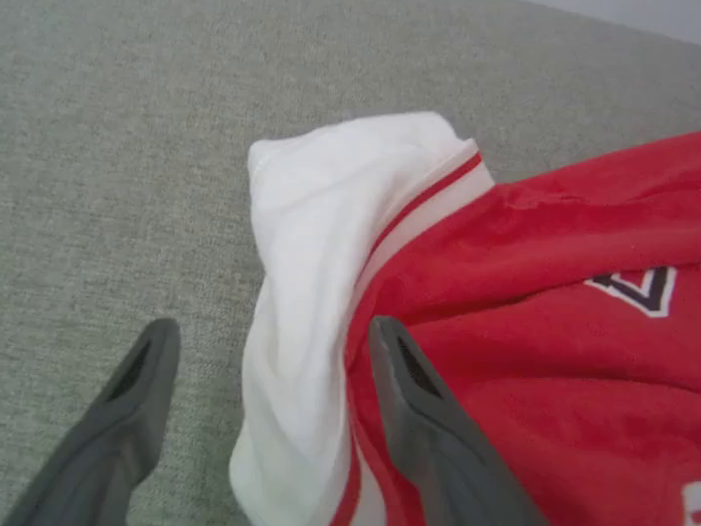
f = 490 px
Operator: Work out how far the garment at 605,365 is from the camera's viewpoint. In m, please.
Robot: approx. 0.133 metres
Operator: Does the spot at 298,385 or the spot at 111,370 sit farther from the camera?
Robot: the spot at 111,370
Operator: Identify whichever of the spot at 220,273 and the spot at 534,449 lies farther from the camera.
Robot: the spot at 220,273
